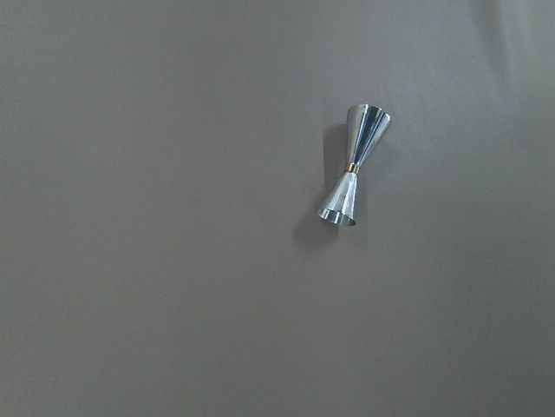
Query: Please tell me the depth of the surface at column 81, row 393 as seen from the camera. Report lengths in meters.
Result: 0.336
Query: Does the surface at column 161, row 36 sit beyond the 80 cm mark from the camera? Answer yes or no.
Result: no
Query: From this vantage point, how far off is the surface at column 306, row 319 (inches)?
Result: 15.3
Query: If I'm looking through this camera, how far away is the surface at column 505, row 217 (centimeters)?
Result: 45.9
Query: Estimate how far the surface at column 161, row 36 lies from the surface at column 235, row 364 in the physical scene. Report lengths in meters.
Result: 0.339
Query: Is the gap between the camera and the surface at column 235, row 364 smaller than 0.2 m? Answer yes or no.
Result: no
